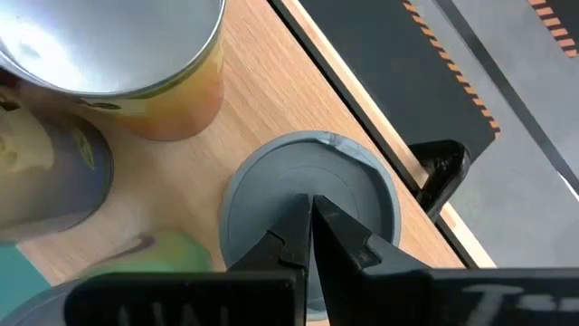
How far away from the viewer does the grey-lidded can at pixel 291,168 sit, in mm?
110 millimetres.
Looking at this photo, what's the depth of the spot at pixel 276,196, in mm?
108 millimetres.
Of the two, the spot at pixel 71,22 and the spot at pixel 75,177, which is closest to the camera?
The spot at pixel 71,22.
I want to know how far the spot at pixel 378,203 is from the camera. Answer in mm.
116 millimetres.
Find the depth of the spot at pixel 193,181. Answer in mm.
173 millimetres.
